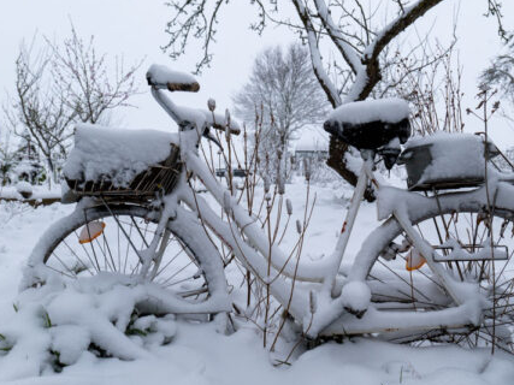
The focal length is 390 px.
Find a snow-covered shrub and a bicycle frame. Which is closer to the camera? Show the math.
Snow-covered shrub: pixel (83, 323), depth ≈ 107.6 cm
Bicycle frame: pixel (324, 268), depth ≈ 120.3 cm
Depths: 107.6 < 120.3
Closer to the camera: snow-covered shrub
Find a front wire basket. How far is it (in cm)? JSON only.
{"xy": [135, 188], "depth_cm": 116.2}
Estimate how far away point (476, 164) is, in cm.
110.7
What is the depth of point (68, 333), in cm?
104.4
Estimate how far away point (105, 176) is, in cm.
111.1
